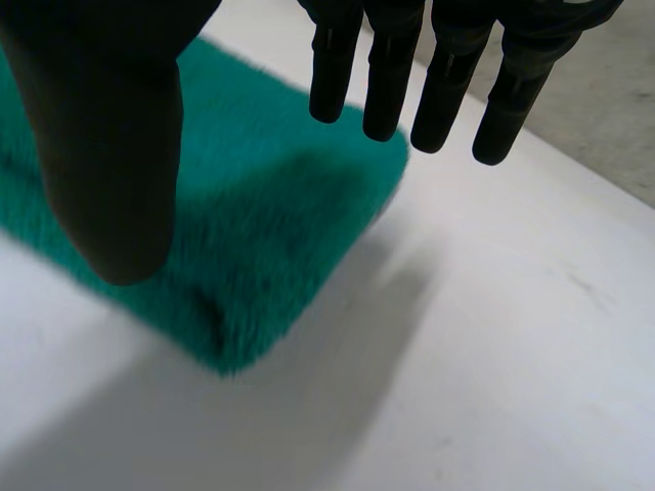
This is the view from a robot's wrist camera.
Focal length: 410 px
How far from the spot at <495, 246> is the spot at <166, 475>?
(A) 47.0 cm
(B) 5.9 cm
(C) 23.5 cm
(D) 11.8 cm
C
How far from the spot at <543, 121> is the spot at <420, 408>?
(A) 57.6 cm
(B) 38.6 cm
A
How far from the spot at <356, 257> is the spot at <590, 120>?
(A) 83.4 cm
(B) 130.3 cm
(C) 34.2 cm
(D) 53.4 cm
D
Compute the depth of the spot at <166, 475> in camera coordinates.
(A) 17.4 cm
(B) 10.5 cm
B
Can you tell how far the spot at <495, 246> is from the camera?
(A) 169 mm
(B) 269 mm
B
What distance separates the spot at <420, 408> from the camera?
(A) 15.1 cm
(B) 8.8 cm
A
